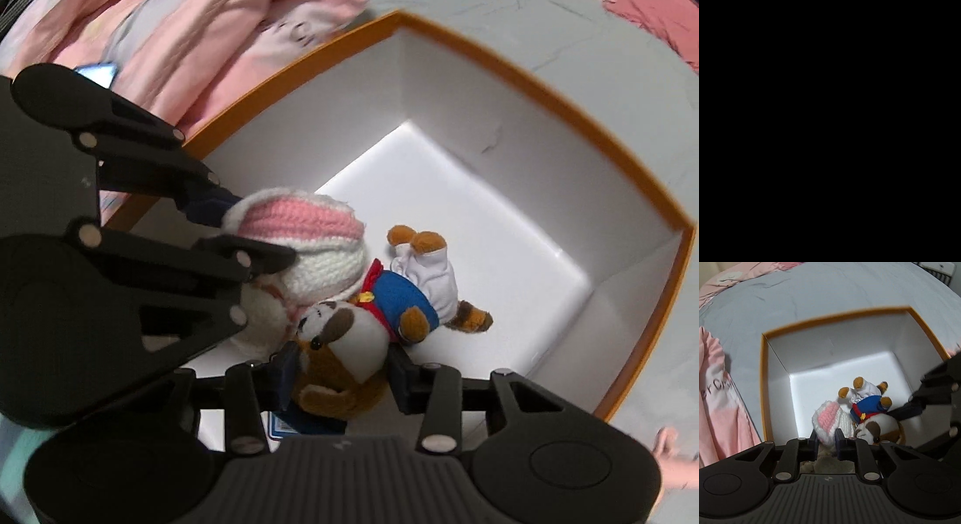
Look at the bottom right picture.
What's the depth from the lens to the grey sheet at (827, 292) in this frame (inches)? 19.4 inches
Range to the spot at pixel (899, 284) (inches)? 20.5 inches
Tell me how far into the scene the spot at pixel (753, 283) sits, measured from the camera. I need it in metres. 0.617 metres
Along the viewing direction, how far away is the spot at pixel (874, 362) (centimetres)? 29.6 centimetres
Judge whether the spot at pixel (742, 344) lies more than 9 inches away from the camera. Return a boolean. true
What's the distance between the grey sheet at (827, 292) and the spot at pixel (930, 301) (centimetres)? 46.4 centimetres
